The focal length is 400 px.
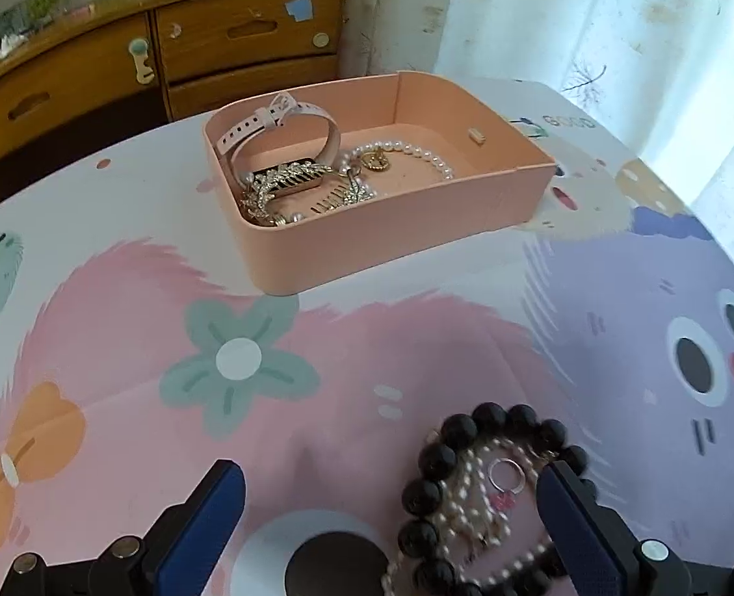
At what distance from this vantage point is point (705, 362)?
19.7 centimetres

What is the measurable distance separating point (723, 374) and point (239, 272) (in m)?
0.32

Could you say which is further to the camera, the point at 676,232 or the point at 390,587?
the point at 676,232

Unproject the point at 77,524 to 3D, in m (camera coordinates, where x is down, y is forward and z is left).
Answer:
(0.091, 0.118, 0.128)

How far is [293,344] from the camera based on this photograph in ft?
0.59

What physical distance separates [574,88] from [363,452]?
48.2 centimetres

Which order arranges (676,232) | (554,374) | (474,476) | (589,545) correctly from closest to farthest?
1. (589,545)
2. (474,476)
3. (554,374)
4. (676,232)

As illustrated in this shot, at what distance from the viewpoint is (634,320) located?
209 millimetres

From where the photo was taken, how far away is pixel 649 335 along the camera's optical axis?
0.20 metres

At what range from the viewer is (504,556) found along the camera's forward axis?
0.423 ft

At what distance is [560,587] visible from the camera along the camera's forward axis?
0.12 metres

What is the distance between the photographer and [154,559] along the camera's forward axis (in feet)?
0.20

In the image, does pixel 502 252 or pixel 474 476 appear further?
pixel 502 252

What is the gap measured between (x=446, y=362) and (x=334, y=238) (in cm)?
7.6

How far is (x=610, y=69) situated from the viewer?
1.099 ft

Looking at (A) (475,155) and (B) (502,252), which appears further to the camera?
(A) (475,155)

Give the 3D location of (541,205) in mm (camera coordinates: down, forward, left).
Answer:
(-70, 261, -122)

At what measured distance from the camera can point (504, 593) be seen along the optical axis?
0.11 metres

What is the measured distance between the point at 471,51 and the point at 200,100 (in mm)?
488

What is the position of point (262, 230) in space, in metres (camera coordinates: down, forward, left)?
(-0.028, 0.156, 0.042)

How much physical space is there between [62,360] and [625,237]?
1.224 ft

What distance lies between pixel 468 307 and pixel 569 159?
8.47 inches

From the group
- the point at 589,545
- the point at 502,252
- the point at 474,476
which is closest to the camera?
the point at 589,545
